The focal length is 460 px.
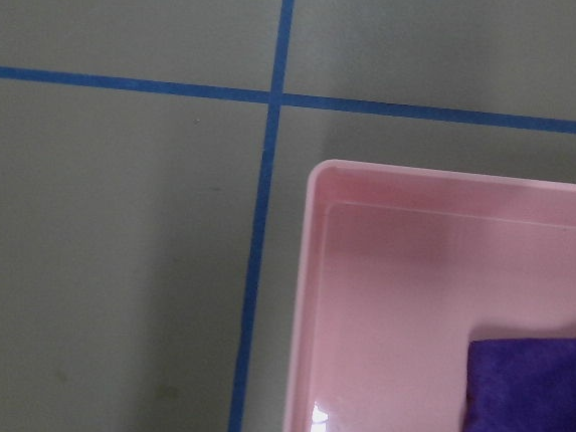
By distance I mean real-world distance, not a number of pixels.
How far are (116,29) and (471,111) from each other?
0.304 m

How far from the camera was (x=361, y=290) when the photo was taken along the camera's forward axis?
0.356 meters

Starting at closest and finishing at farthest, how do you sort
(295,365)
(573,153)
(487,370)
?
(295,365)
(487,370)
(573,153)

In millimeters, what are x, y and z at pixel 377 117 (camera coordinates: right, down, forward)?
(72, -79, 369)

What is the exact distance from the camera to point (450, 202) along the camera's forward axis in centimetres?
32.0

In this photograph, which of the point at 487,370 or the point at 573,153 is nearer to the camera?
the point at 487,370

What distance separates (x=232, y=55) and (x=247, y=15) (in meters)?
0.037

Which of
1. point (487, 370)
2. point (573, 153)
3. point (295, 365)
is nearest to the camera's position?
point (295, 365)

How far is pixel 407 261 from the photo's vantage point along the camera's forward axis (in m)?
0.355

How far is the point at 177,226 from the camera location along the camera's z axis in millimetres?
376

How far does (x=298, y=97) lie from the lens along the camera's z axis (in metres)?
0.377

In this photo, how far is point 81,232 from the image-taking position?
382 mm

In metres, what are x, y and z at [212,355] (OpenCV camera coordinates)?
(-0.058, 0.108, 0.364)

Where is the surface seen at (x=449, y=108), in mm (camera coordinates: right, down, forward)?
(129, -86, 365)

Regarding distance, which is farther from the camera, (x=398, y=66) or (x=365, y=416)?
(x=398, y=66)

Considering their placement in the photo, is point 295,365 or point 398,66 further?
point 398,66

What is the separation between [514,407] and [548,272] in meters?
0.101

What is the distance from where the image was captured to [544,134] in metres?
0.357

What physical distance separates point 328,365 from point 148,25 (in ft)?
1.034

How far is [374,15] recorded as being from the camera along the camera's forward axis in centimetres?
37.7

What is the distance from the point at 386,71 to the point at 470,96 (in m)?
0.070

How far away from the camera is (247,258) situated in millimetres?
369

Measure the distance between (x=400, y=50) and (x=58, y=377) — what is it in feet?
1.238
